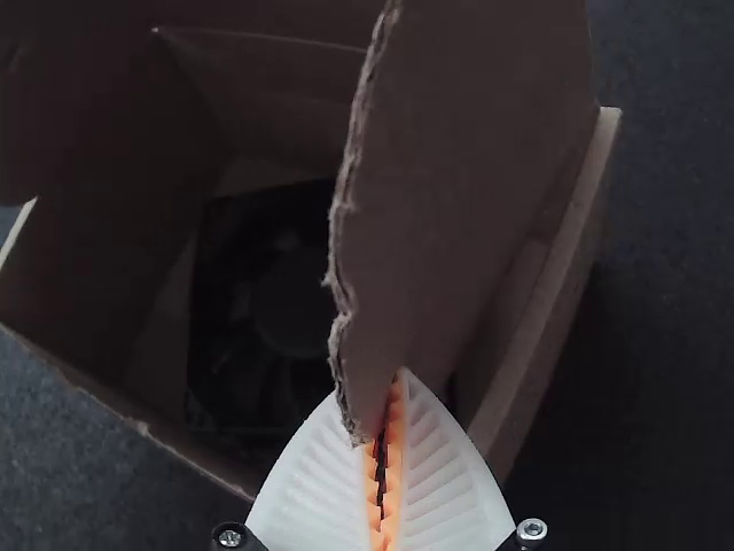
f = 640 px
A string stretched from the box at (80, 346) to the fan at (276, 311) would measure 0.088m.
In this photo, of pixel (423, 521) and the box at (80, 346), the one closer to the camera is pixel (423, 521).
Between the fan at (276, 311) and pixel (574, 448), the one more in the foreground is pixel (574, 448).
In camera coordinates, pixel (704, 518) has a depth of 0.179m.
